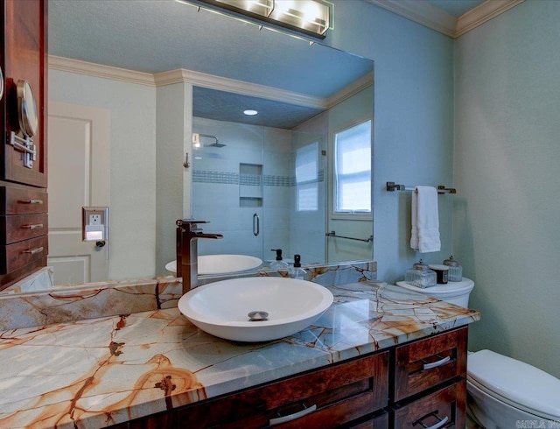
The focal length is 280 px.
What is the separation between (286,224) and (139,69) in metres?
0.90

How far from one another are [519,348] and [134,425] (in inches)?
76.3

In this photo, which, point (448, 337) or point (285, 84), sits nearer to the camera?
point (448, 337)

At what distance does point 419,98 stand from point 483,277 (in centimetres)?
118

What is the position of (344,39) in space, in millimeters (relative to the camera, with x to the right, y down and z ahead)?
(345, -936, 1479)

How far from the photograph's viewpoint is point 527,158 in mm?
1513

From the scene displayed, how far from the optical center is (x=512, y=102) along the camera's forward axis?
157 cm

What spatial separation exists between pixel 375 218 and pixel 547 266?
89 cm

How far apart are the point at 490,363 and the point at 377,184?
3.45ft

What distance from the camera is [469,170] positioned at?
177 centimetres

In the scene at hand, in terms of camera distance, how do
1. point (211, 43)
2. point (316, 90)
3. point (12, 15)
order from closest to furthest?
point (12, 15)
point (211, 43)
point (316, 90)

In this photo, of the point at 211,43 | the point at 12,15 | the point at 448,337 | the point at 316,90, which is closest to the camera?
the point at 12,15

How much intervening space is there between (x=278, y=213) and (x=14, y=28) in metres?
1.08

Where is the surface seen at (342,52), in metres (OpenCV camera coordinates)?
(0.34, -0.87, 1.48)

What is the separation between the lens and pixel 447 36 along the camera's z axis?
181 cm

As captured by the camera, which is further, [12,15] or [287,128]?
[287,128]

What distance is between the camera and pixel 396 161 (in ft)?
5.37

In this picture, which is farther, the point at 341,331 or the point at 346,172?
the point at 346,172

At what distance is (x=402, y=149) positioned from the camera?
5.42 ft

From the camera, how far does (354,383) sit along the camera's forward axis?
811mm

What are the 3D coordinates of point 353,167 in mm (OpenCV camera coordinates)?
(417, -267, 1572)

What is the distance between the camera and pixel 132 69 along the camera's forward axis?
1.06 metres

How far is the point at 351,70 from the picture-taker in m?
1.51
